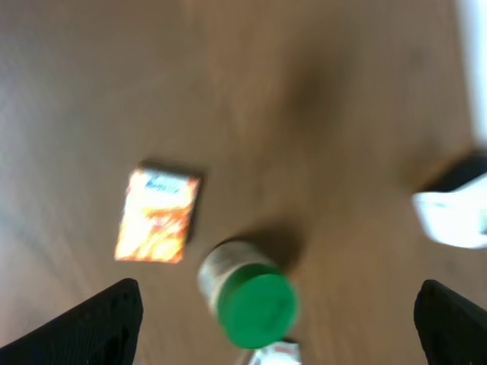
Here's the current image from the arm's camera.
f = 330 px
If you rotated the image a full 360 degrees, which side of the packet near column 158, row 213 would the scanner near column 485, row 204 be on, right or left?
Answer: right
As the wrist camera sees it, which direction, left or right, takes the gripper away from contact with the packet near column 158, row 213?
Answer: right
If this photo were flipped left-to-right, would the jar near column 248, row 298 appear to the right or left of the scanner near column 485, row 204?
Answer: right
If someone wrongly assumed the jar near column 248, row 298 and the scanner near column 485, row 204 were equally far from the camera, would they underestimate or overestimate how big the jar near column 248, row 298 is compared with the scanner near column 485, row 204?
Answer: overestimate
